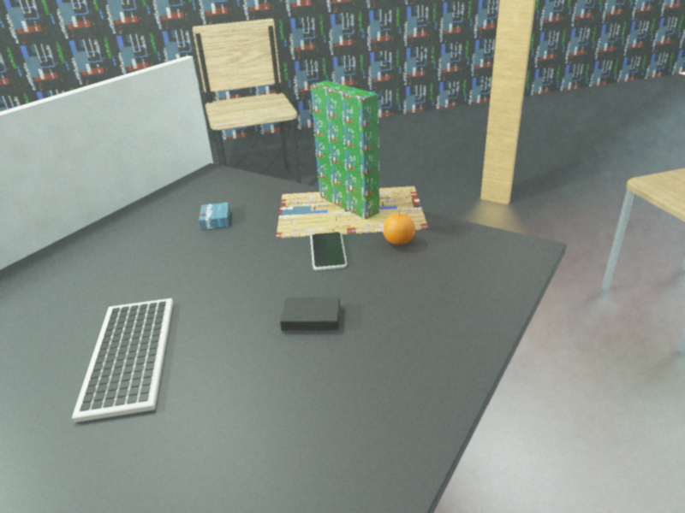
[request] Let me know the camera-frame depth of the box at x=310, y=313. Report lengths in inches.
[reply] 41.8
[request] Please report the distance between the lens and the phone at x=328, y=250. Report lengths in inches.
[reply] 50.5
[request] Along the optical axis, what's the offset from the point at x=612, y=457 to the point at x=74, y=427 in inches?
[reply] -23.5
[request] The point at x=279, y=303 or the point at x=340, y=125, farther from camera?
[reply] point at x=340, y=125
